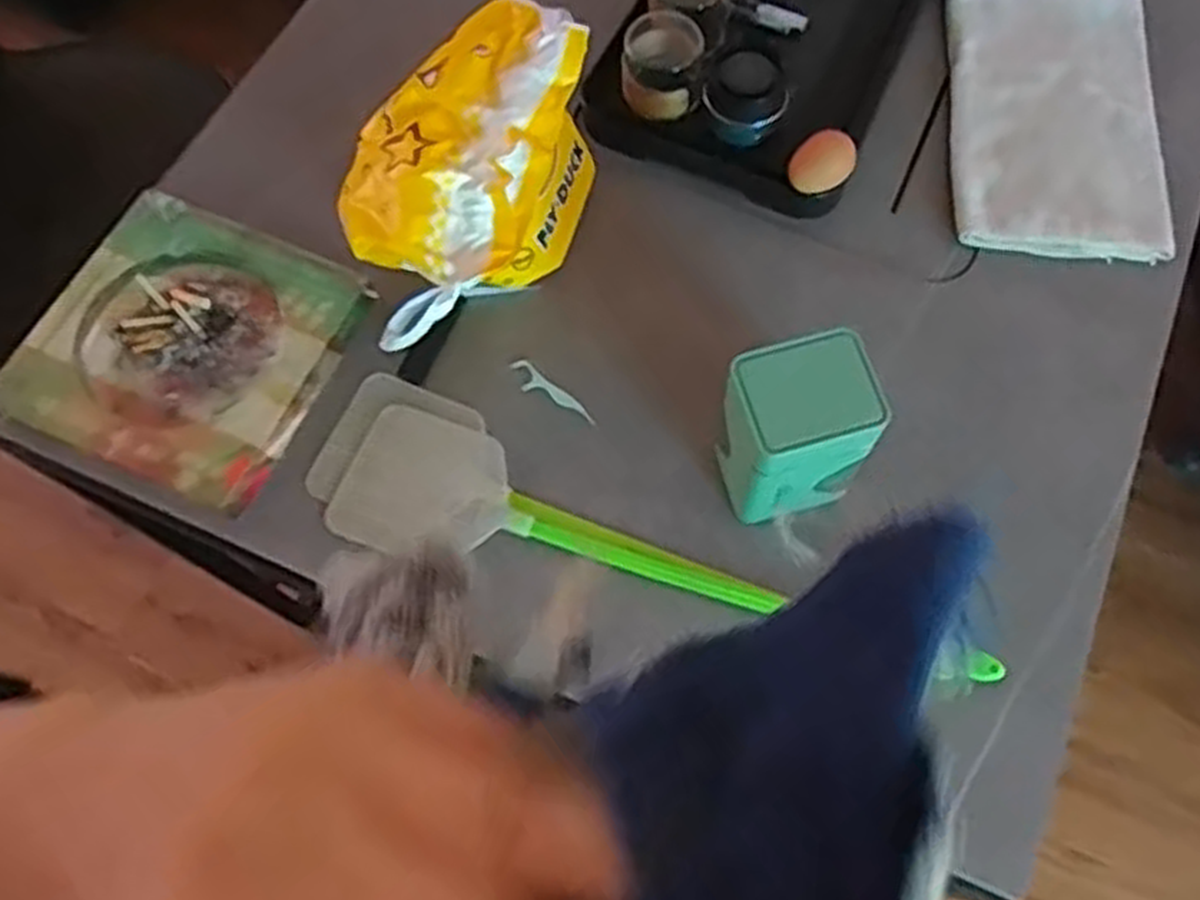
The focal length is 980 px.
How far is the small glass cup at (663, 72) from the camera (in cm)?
82.4
